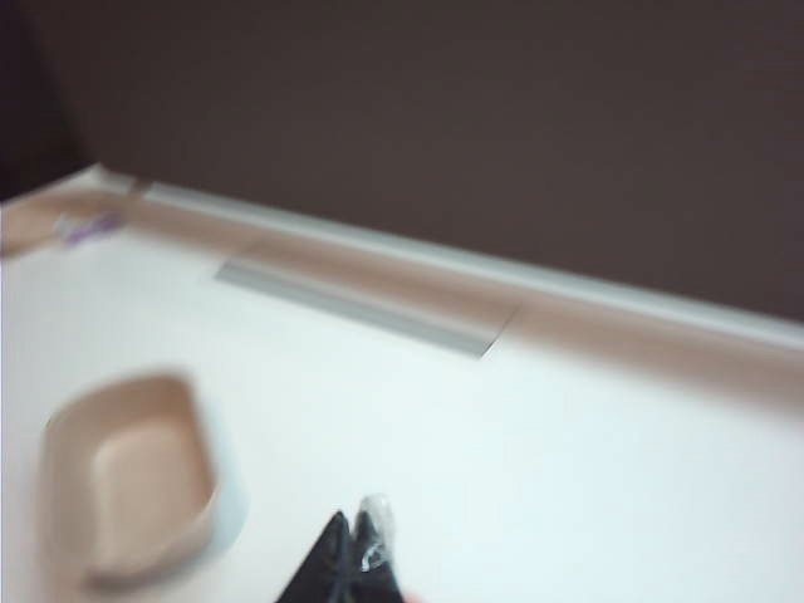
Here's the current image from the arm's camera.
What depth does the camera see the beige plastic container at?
The beige plastic container sits about 45.1 centimeters away.

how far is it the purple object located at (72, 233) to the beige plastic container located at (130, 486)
Around 54.2 centimeters.

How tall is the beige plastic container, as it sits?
It's 4.0 centimeters tall.

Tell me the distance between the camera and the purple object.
Depth: 84.6 centimeters.

